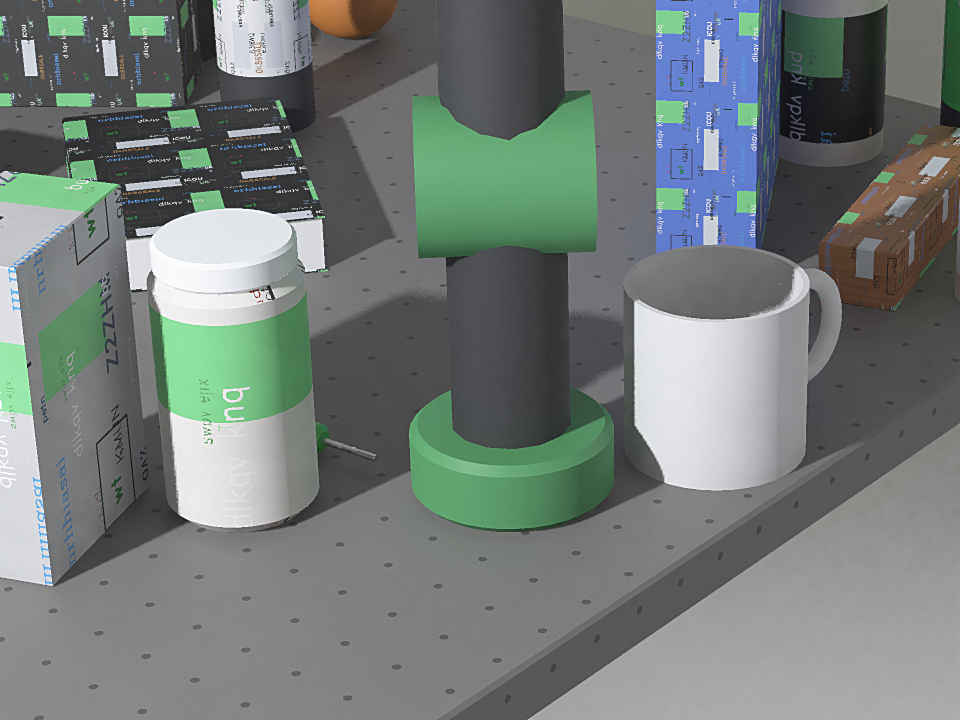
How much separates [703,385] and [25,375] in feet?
1.027

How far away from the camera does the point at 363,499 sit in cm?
129.3

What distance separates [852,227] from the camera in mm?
1477

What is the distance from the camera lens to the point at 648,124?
171.7cm

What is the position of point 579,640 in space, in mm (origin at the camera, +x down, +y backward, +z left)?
(122, -1186, -43)

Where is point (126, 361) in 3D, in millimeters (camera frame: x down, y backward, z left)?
(1, -1270, 165)

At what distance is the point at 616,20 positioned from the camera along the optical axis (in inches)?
165.80

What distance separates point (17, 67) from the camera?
176.7 cm

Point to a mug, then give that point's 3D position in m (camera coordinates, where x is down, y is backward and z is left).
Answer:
[721, 371], at (0.005, -1.262, -0.112)

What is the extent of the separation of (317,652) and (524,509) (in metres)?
0.133

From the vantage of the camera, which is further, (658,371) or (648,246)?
(648,246)

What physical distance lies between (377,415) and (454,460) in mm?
125

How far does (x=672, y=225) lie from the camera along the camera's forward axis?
1.490 meters

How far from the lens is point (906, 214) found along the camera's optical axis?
1.491 metres

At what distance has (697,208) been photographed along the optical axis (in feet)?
4.866

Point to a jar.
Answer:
(233, 369)

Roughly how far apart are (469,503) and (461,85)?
0.643 feet

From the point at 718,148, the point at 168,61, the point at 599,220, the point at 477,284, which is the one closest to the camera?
the point at 477,284

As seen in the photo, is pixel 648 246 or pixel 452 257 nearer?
pixel 452 257
